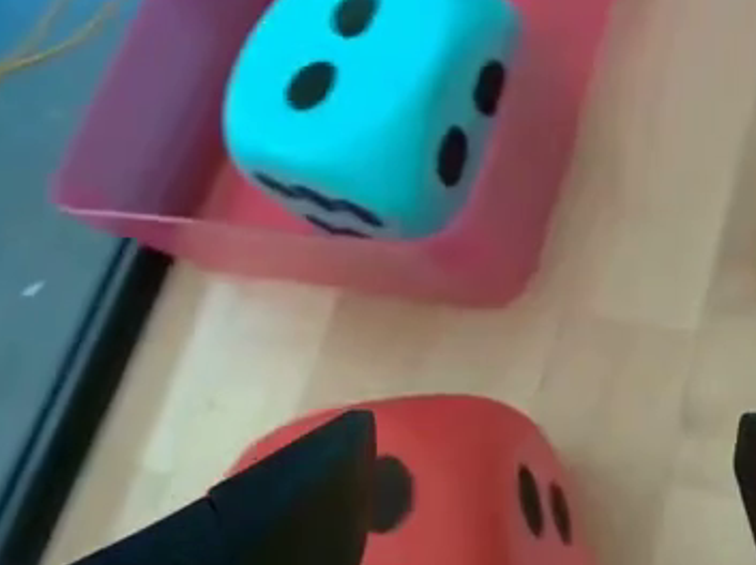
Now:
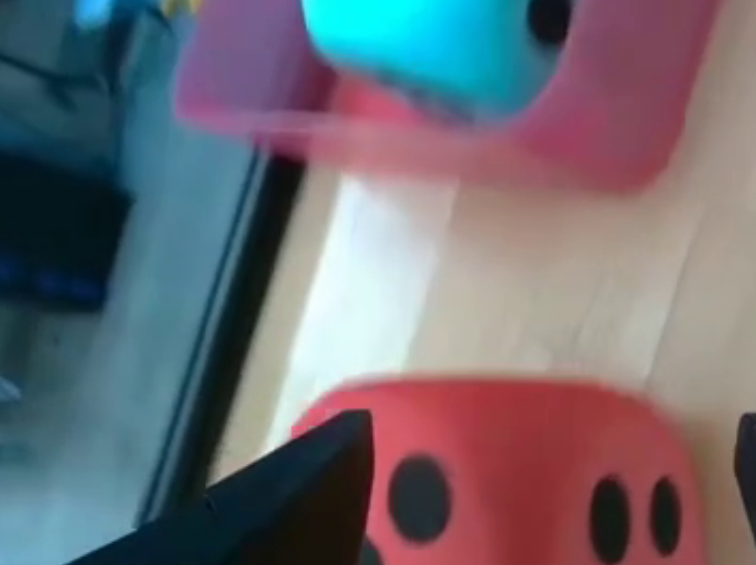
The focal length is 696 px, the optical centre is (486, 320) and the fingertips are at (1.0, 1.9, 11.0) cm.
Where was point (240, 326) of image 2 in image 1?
[87, 418]
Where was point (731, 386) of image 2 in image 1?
[589, 449]
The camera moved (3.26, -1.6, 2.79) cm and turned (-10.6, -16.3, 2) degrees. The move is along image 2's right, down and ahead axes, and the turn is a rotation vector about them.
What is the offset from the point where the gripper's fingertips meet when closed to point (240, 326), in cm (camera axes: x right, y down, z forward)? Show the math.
Match in image 1: (87, 418)
Lens distortion: small
Without the rotation = (87, 418) rotated by (10.6, 16.3, -2) degrees = (322, 293)
Disparity in x = 322 − 240 = 82 px
Pixels from centre = 322 − 486 = -164 px
Depth = (focal length × move right − pixels from centre × move ahead) / disparity = (696 × 3.26 − (-164) × 2.79) / 82 = (2268.96 − (-457.56)) / 82 = 2726.52 / 82 = 33.3 cm
Right of the camera = (x − centre x) × depth / focal length = (240 − 486) × 33.3 / 696 = -11.8 cm
Down from the camera = (y − centre y) × depth / focal length = (326 − 320) × 33.3 / 696 = 0.3 cm
From the fingertips = (right, down, depth) − fingertips = (-11.8, 0.3, 33.3) − (1.0, 1.9, 11.0) = (-12.8, -1.6, 22.3) cm
If I closed now, would that point be between the fingertips? no
